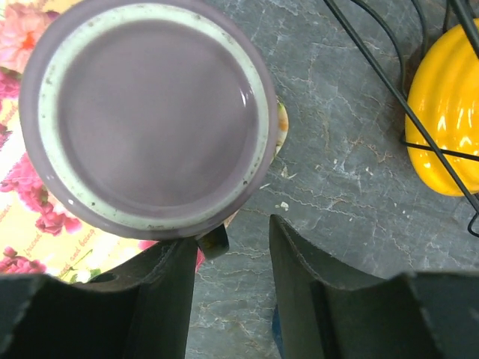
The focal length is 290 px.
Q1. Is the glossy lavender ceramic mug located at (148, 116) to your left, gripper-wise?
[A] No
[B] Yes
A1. [B] Yes

